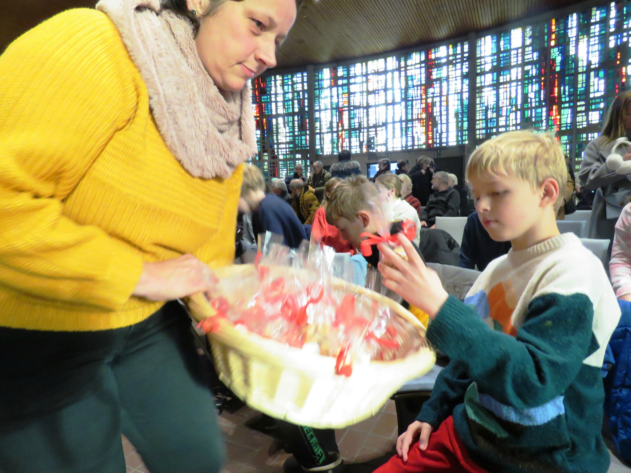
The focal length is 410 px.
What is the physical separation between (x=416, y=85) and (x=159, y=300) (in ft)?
42.7

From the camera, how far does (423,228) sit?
3654 millimetres

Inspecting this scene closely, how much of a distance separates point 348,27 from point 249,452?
1099 cm

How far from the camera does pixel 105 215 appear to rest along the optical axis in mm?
767

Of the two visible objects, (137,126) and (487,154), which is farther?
(487,154)

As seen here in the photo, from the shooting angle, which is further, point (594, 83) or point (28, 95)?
point (594, 83)

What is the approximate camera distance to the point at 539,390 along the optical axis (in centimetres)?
91

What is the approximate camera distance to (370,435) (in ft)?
8.02

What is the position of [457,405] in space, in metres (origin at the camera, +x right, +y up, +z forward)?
(0.45, -0.53, 1.29)

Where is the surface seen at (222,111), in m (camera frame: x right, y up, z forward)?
(-0.21, 0.28, 0.90)

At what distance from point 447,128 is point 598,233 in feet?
32.4

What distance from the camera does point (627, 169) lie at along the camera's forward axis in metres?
2.61

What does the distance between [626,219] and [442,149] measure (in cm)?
1053

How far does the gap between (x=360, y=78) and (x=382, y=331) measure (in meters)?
13.3

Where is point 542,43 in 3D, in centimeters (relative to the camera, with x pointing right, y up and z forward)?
(559, 476, 1013)

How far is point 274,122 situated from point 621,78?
949 cm

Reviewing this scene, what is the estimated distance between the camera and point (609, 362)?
158 centimetres

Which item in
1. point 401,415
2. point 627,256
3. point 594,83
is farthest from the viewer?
point 594,83

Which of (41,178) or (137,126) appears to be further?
(137,126)

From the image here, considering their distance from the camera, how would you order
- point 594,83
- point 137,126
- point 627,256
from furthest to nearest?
1. point 594,83
2. point 627,256
3. point 137,126

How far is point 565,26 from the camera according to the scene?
32.1 ft

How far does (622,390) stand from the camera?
62.8 inches

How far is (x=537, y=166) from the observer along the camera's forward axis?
3.76 ft
